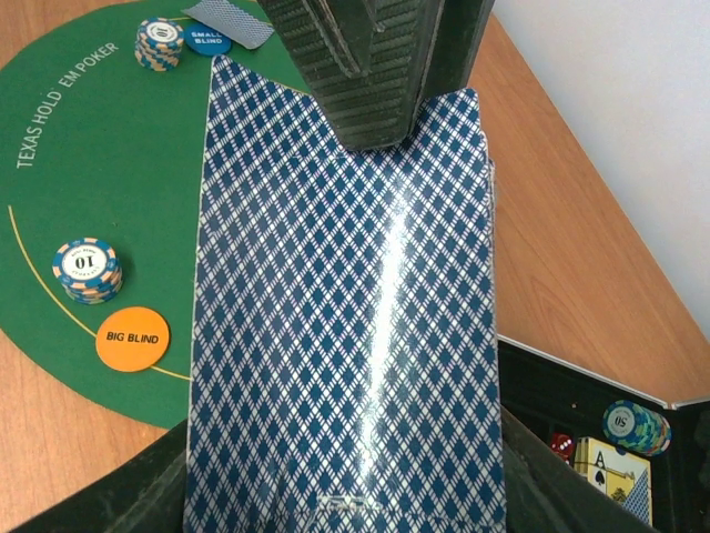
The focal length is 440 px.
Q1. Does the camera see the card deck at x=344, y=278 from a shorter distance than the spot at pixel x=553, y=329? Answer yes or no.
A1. yes

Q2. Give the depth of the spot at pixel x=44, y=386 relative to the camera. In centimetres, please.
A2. 29.1 cm

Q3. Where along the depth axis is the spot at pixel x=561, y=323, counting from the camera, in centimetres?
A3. 45.0 cm

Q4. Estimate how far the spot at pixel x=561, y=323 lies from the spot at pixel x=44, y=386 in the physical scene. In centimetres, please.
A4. 45.5 cm

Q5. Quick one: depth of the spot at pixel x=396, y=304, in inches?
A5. 3.1 in

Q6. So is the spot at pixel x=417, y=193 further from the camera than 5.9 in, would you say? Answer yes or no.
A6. no

